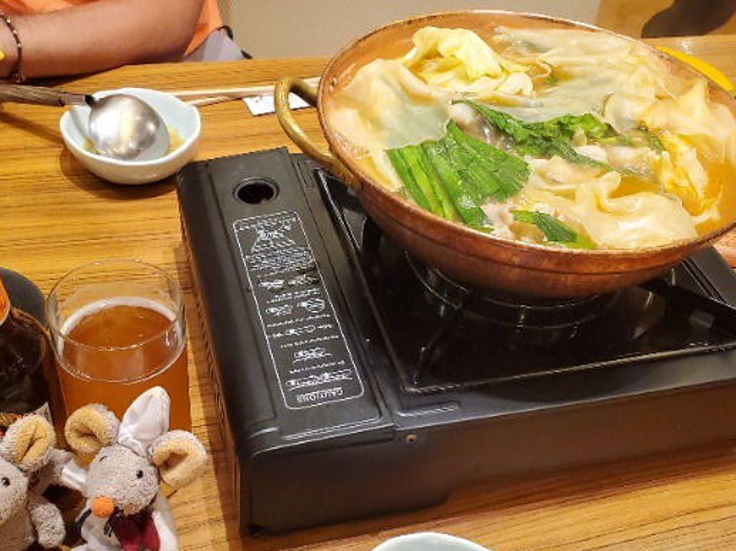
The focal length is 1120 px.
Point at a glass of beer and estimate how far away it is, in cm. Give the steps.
Pixel: (120, 337)
Edges: (81, 266), (172, 428)
Apparent size = sqrt((172 - 81)**2 + (428 - 266)**2) = 186 px
Real size ~ 10.0 cm
Depth = focal length * real size / apparent size = 1120 * 10.0 / 186 = 60.2 cm
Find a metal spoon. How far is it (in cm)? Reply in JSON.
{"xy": [101, 125], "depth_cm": 82.8}
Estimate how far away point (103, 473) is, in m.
0.526
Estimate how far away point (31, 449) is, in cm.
52.7
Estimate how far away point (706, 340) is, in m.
0.629
